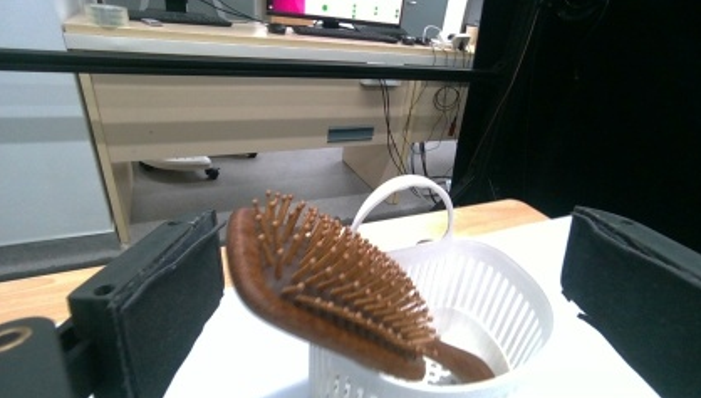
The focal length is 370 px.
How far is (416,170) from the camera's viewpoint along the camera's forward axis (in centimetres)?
186.3

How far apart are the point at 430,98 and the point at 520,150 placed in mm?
438

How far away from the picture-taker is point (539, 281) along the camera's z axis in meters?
0.247

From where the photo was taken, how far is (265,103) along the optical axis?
1319 millimetres

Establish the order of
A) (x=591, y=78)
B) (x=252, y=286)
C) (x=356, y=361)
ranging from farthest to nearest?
(x=591, y=78)
(x=356, y=361)
(x=252, y=286)

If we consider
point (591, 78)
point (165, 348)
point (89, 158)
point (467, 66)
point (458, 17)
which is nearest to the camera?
point (165, 348)

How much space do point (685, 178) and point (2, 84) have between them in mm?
1934

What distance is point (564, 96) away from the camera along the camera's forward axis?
4.391 feet

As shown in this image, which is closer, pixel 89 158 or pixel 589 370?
pixel 589 370

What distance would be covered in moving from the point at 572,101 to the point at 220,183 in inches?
60.73

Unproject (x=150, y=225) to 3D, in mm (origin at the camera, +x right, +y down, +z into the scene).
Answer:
(-786, 105, 1426)

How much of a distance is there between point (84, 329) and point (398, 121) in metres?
1.586

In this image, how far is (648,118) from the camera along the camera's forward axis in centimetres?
111.6

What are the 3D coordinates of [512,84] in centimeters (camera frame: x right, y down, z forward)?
(56.8, -40.0, 126.9)

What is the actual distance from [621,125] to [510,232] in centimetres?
100.6

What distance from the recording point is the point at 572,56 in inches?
49.97

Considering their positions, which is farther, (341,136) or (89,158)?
(341,136)

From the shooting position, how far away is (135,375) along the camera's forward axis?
60 mm

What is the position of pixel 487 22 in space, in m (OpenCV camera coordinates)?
(0.461, -0.594, 1.219)

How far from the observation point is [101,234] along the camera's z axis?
1289 mm

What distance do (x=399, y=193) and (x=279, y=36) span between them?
0.910 metres

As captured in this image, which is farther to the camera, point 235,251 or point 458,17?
point 458,17

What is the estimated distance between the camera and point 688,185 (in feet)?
3.429
